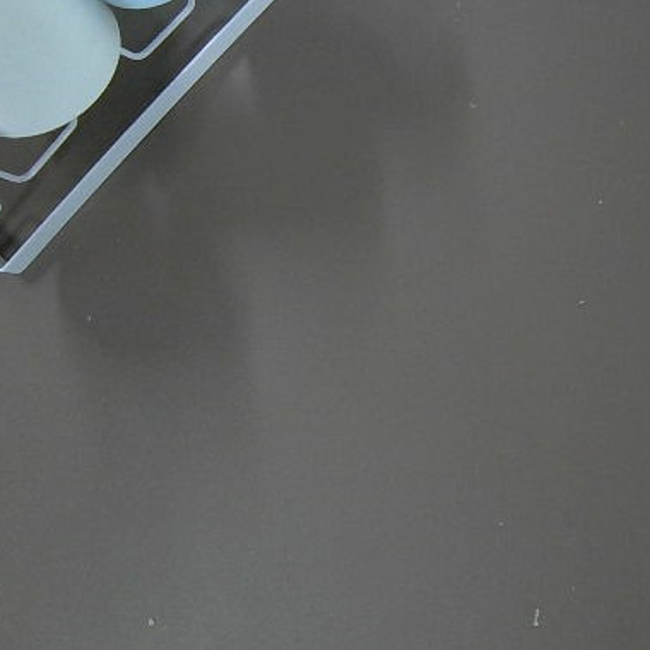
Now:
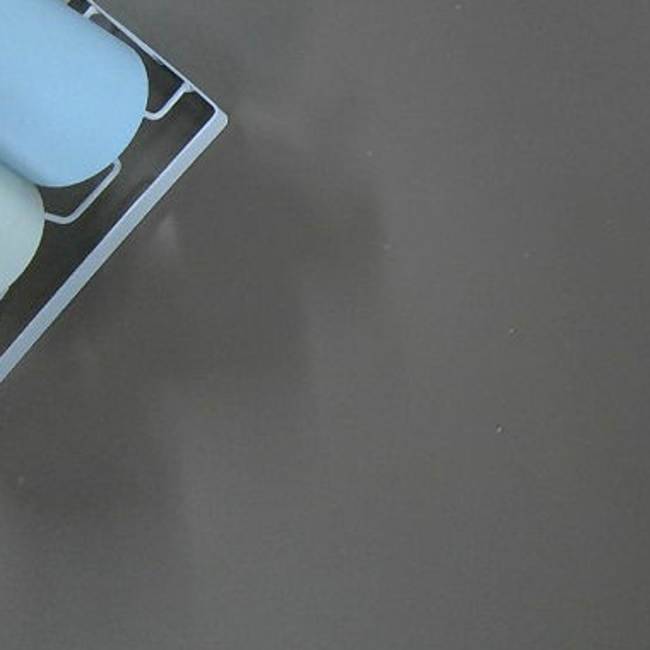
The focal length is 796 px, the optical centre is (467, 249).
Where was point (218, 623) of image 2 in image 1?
[282, 474]
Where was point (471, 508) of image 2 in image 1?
[546, 380]
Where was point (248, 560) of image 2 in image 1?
[316, 414]
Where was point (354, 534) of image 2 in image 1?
[425, 397]
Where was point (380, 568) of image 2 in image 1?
[449, 432]
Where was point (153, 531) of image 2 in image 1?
[220, 379]
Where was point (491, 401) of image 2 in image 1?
[575, 273]
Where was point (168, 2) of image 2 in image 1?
out of view
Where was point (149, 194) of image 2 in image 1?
[224, 34]
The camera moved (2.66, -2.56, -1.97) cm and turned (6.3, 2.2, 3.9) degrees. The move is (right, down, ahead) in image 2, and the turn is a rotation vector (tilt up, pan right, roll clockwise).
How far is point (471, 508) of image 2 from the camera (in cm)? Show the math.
Match in image 1: (546, 380)
Lens distortion: small
Corrected for the turn = (546, 380) rotated by (-6.3, -2.2, -3.9) degrees = (529, 466)
Disparity in x = 529 - 471 = 58 px
Pixels from centre = 529 - 467 = 62 px
Depth = (focal length * move right - pixels from centre * move ahead) / disparity = (796 * 2.66 - 62 * (-1.97)) / 58 = (2117.36 - (-122.14)) / 58 = 2239.5 / 58 = 38.6 cm
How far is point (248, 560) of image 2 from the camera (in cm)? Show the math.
Match in image 1: (316, 414)
Lens distortion: small
Corrected for the turn = (316, 414) rotated by (-6.3, -2.2, -3.9) degrees = (294, 521)
Disparity in x = 294 - 248 = 46 px
Pixels from centre = 294 - 467 = -173 px
Depth = (focal length * move right - pixels from centre * move ahead) / disparity = (796 * 2.66 - (-173) * (-1.97)) / 46 = (2117.36 - 340.81) / 46 = 1776.55 / 46 = 38.6 cm
